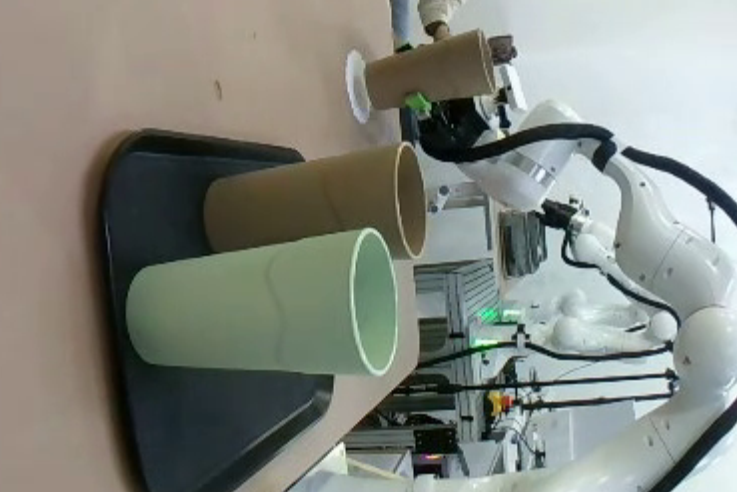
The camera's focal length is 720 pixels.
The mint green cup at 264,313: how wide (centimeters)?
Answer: 7.1
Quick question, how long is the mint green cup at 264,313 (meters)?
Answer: 0.177
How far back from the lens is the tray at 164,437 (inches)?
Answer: 17.9
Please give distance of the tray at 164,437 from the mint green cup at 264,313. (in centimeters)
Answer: 14.1
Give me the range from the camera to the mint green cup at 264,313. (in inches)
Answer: 15.4
